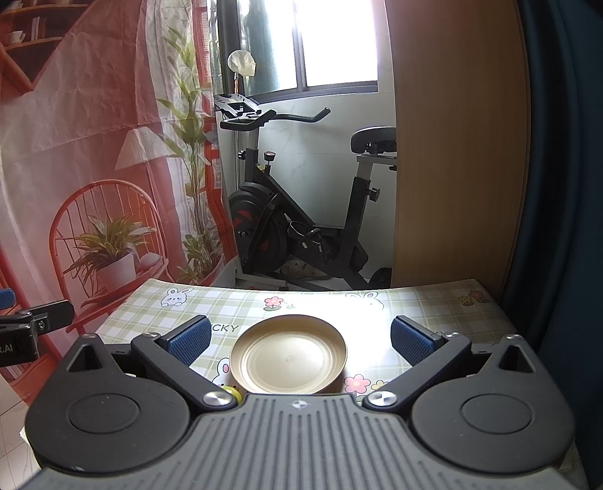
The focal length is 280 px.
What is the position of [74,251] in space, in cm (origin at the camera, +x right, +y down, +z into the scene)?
(-63.6, 0.5, 60.7)

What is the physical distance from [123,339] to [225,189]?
97.6 centimetres

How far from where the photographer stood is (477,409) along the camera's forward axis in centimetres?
4.6

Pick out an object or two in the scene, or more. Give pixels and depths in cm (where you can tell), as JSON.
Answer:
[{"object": "shallow round gold plate", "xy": [288, 354], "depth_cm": 46.6}, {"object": "small yellow fruit", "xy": [230, 391]}]

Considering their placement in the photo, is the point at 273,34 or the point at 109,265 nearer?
the point at 109,265

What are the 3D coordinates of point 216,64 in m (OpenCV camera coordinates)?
(-0.529, -1.175, 1.454)

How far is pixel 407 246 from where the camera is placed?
0.69 meters

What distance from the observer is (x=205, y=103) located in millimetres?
1062

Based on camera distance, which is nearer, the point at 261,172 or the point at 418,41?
the point at 418,41

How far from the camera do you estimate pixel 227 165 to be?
1.54 m

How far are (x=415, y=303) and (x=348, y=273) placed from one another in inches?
27.13

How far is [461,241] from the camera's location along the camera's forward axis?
1.943 feet

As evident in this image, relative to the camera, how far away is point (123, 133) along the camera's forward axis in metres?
0.71

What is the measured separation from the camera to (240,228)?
59.25 inches

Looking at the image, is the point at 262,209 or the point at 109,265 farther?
the point at 262,209

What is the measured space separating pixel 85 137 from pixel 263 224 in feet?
3.02

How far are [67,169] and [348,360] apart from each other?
0.84m

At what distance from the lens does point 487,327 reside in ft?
1.47
